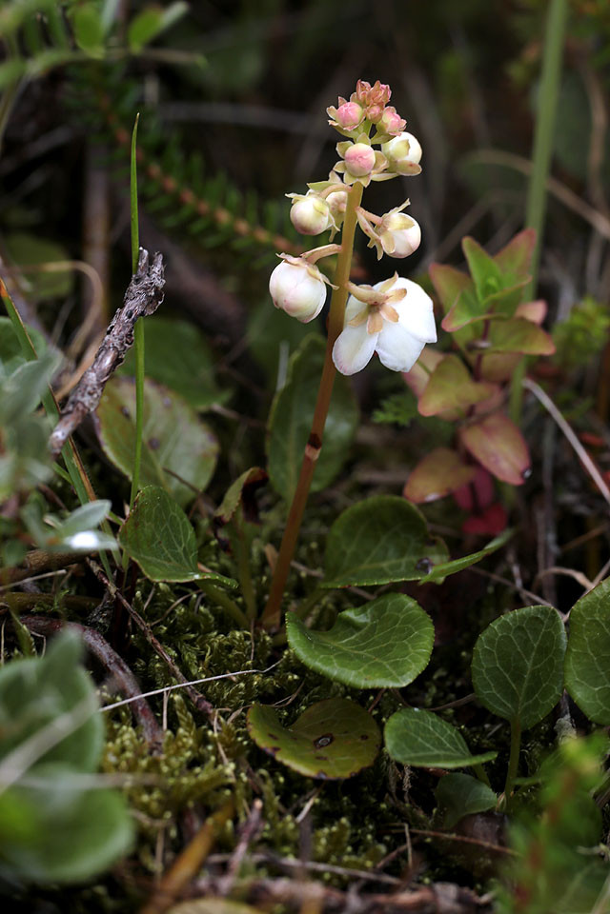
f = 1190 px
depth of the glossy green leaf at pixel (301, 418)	17.1 cm.
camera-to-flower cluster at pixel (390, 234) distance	13.4 cm.
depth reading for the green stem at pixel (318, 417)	14.3 cm.
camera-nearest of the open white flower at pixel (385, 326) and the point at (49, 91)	The open white flower at pixel (385, 326).
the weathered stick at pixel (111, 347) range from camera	13.6 cm.
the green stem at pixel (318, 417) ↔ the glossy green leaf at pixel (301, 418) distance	2.8 cm.
